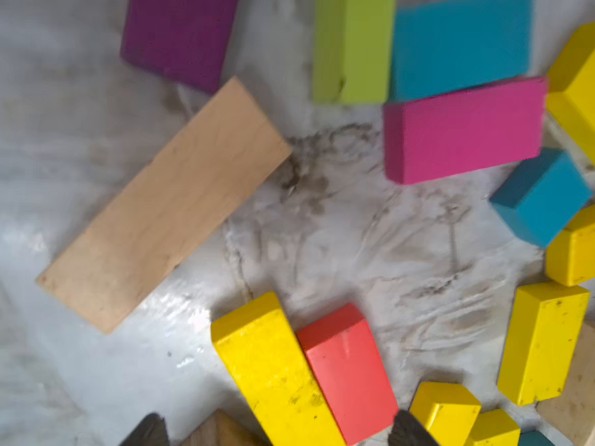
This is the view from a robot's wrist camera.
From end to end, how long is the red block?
around 61 mm
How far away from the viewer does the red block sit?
around 150 mm
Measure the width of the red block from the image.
around 29 mm
